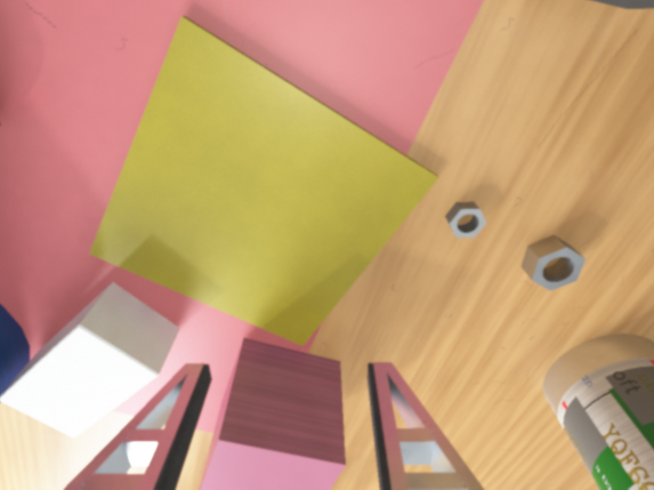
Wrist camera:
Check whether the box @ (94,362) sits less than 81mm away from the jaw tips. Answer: no
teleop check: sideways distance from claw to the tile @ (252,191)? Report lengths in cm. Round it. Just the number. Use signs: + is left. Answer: 2
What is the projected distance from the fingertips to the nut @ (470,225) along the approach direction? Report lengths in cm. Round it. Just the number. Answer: 7
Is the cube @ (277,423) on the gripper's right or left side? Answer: left
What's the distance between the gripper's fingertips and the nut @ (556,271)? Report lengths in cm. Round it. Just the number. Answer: 13
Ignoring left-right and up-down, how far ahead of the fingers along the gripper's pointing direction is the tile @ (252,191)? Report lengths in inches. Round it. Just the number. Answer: 3
